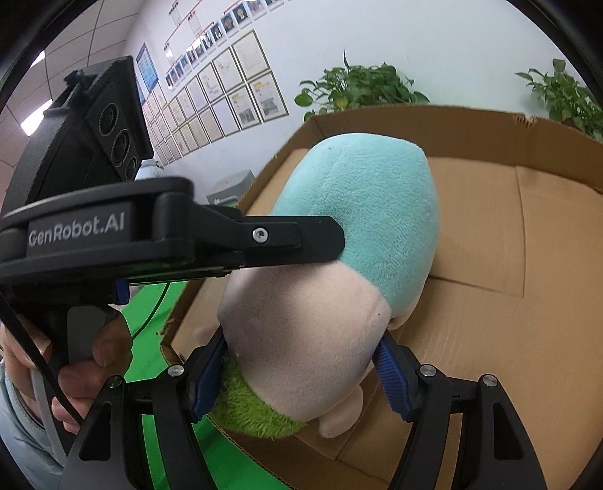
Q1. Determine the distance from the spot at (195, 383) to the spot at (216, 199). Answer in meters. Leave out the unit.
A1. 1.638

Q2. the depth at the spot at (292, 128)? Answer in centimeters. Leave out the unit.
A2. 131.0

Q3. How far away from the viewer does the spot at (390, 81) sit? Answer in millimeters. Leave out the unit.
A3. 618

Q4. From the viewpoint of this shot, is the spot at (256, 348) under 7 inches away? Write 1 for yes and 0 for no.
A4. 1

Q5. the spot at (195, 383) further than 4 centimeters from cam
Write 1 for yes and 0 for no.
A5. 1

